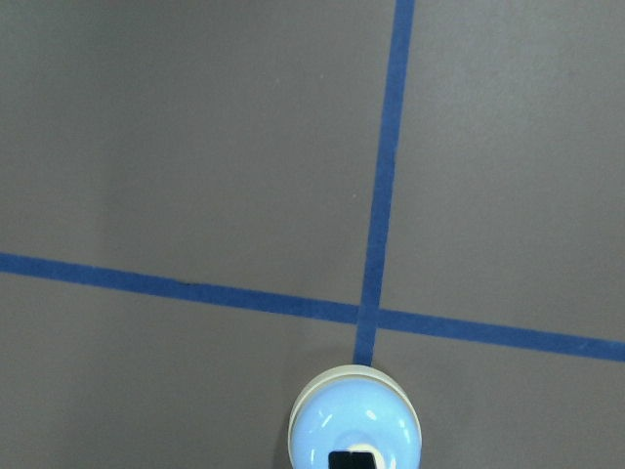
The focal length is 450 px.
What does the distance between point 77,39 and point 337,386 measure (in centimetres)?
22.7

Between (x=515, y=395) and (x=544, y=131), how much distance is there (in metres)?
0.14

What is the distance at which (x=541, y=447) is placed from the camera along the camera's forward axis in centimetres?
22.6

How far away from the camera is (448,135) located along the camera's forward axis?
0.24 m

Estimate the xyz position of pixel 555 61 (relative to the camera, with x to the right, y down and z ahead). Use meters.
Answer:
(0.127, -0.090, 0.236)

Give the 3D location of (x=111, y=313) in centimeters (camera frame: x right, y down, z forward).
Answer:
(-10.5, 4.2, 23.6)

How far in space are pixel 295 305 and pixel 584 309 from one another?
0.15 meters

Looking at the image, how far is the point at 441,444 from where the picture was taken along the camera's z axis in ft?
0.74

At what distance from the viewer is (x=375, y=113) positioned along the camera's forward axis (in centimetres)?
23.7

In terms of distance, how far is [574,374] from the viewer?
0.23m

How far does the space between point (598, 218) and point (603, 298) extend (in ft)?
0.13

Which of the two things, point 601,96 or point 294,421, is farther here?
point 601,96

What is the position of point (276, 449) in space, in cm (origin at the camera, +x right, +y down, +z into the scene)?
(-1.8, 11.1, 22.9)

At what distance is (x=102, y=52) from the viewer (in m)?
0.24

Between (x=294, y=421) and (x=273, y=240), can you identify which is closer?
(x=294, y=421)

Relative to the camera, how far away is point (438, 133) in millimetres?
236

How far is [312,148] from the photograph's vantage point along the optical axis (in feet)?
0.78

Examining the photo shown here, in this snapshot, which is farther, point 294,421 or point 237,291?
point 237,291

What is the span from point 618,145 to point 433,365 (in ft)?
0.49

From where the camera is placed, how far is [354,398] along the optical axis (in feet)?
0.66

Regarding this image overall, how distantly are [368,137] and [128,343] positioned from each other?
16.5 cm
